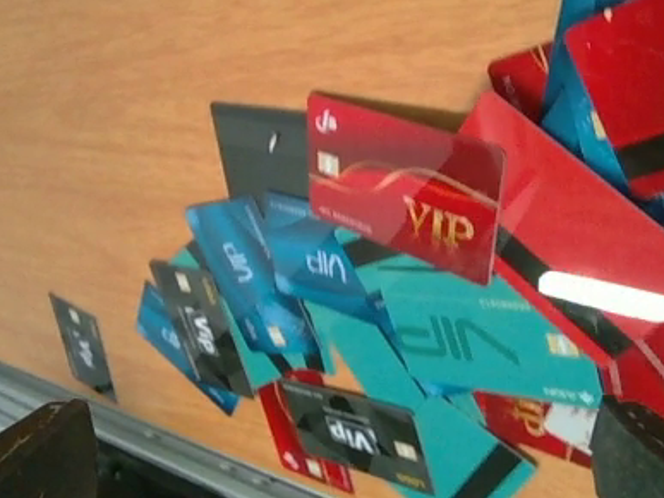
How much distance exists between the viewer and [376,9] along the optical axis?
0.735ft

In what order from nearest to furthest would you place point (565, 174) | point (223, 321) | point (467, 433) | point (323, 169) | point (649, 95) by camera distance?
point (649, 95) → point (565, 174) → point (323, 169) → point (467, 433) → point (223, 321)

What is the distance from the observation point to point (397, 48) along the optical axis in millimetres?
227

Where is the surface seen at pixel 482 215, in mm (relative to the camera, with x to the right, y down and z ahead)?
(51, -12, 229)

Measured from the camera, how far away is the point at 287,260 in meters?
0.314

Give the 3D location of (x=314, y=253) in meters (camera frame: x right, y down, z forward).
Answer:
(-0.007, 0.002, 0.299)

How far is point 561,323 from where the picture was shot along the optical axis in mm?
229

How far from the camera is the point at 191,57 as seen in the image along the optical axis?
0.288m

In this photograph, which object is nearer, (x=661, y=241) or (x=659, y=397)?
(x=661, y=241)

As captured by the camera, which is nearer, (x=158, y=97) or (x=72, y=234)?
(x=158, y=97)

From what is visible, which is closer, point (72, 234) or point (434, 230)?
point (434, 230)

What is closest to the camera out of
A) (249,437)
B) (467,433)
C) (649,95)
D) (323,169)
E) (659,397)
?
(649,95)

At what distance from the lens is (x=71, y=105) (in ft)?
1.177

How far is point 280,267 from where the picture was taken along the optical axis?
31.8 cm

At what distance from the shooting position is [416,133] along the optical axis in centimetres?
23.4

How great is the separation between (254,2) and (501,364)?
6.59 inches

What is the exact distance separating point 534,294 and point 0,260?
16.86 inches

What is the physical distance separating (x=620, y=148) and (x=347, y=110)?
9.9 cm

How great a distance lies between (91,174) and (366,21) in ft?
0.707

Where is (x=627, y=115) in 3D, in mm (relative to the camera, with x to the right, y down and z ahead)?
(83, -37, 186)

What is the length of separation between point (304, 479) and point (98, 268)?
0.182 metres

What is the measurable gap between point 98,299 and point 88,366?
0.085 m

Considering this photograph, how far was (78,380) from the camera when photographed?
536mm
